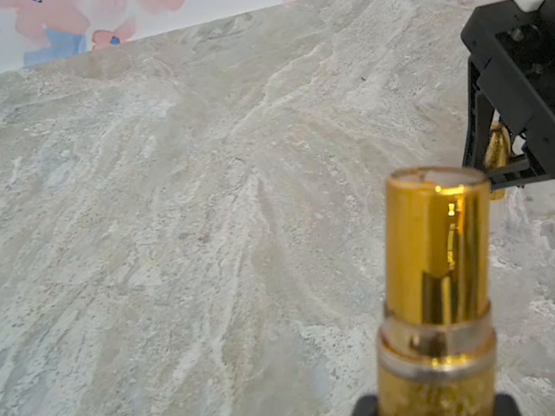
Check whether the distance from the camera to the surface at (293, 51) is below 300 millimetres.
No

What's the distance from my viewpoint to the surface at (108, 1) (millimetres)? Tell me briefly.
The camera is separated from the surface at (108, 1) by 523 millimetres.

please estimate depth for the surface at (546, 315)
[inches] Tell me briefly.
Seen from the camera, the surface at (546, 315) lies at a depth of 10.8 inches.

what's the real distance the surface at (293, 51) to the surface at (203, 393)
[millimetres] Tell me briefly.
As the crow flies, the surface at (293, 51) to the surface at (203, 393) is 284 millimetres.

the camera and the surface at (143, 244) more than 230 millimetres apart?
Yes

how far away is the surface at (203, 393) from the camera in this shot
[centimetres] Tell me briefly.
Measured from the camera, the surface at (203, 393) is 29.7 centimetres away.

